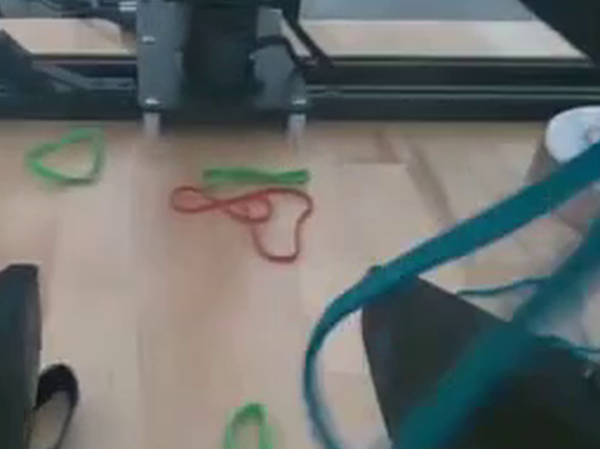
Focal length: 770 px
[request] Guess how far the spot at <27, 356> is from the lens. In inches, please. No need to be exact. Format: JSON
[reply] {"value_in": 4}
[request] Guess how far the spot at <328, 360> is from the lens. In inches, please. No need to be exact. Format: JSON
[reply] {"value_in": 16}
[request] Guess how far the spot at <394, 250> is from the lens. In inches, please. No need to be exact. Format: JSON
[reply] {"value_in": 19}
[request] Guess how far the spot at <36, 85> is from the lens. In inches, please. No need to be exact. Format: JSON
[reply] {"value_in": 21}
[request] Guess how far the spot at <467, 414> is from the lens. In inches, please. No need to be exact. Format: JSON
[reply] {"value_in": 3}
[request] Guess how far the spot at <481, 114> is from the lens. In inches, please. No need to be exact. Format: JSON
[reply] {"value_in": 25}
